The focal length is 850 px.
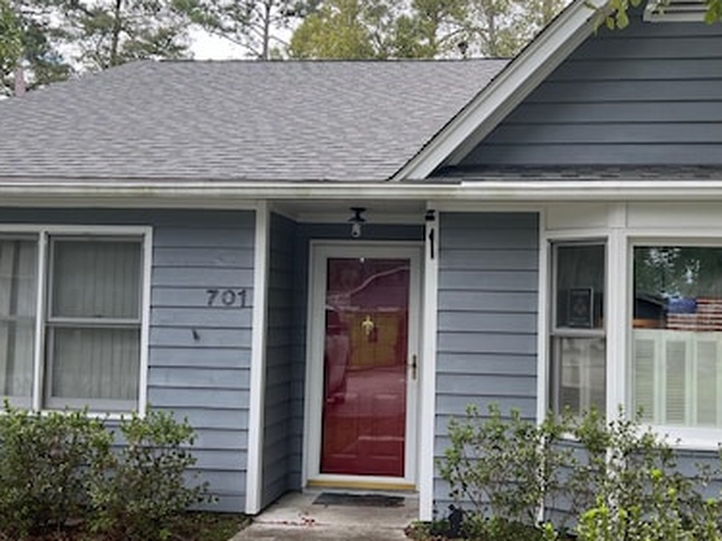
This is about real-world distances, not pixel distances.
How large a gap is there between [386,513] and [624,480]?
8.00 ft

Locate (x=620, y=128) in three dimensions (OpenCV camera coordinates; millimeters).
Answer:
(1994, -1092, 6401)

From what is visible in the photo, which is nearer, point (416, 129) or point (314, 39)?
point (416, 129)

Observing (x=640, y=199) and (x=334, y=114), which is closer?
(x=640, y=199)

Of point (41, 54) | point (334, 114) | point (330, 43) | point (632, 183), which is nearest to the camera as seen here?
point (632, 183)

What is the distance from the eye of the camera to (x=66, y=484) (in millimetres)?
6162

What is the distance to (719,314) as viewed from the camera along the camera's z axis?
5849 millimetres

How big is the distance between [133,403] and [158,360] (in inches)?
16.6

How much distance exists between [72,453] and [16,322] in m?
1.67

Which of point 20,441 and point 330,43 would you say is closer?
point 20,441

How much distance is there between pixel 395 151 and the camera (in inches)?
286

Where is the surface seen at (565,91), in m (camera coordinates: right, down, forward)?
(1.58, -1.39, 6.49)

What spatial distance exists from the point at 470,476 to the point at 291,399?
2.53 m

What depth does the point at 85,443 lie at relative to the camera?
6.14 meters

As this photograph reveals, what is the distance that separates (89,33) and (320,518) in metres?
23.4

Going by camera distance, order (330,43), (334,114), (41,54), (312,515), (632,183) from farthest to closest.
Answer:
(41,54), (330,43), (334,114), (312,515), (632,183)

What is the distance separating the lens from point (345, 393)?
7858mm

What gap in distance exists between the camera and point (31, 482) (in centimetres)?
610

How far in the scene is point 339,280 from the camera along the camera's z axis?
7.96 m

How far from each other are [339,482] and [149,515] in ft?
7.31

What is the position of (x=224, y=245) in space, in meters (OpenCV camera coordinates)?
(-1.11, -0.20, 6.99)

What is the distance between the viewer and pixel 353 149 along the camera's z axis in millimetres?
7364

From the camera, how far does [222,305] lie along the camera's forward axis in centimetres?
698
